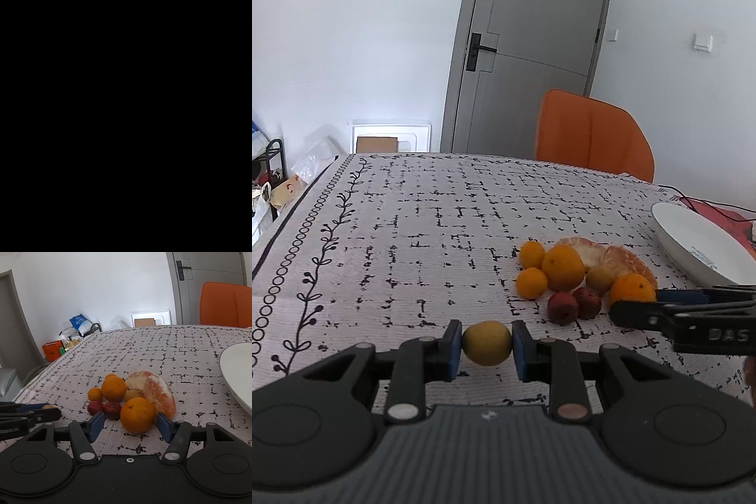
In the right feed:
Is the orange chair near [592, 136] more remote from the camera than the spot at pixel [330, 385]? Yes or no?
Yes.
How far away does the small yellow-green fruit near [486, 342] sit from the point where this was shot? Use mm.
Close to 127 millimetres.
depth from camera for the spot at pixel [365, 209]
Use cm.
Around 27.4 centimetres.
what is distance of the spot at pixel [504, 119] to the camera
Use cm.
Looks like 150.5 centimetres.
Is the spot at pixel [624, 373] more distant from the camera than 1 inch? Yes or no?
Yes.
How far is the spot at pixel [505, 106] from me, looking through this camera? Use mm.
Approximately 1464 millimetres.
